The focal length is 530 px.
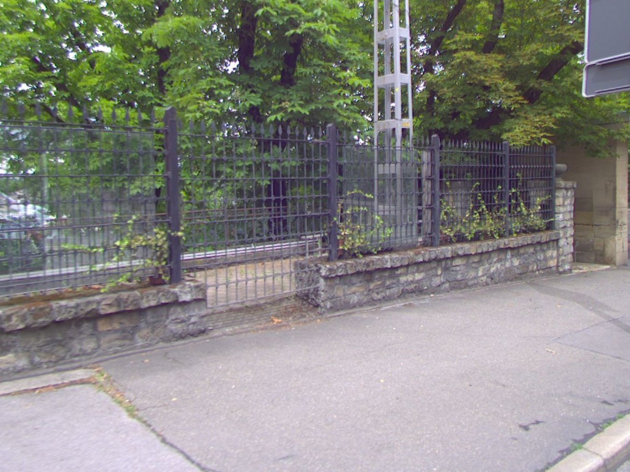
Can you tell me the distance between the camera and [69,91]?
13919mm

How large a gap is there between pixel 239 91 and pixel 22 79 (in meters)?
6.28

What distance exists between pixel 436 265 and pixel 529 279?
2.65 meters

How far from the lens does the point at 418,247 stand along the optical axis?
7.41m

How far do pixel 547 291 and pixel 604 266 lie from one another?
4.57 m

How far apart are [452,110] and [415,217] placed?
15.4 feet

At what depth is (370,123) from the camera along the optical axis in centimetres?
1003

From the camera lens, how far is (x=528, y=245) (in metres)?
9.37

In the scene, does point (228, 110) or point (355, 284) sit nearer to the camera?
point (355, 284)

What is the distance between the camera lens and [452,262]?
779cm

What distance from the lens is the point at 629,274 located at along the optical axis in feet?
34.5

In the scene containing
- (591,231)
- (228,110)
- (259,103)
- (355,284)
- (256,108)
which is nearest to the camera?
(355,284)

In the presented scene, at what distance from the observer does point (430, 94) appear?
11.8m

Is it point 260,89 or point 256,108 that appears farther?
point 256,108

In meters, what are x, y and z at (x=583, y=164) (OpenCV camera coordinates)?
(6.31, -1.64, 12.77)

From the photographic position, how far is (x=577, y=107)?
11.8 metres

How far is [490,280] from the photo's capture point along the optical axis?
860 centimetres

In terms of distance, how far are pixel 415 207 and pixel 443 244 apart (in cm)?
79

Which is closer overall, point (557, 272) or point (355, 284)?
point (355, 284)

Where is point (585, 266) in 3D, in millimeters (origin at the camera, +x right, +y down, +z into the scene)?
(5785, 624, 11778)

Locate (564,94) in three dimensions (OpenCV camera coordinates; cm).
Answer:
(500, -274, 1079)

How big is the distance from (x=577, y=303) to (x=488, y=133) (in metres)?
5.26

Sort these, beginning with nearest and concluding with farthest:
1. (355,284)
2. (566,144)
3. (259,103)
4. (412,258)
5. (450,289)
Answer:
(355,284) → (412,258) → (450,289) → (259,103) → (566,144)
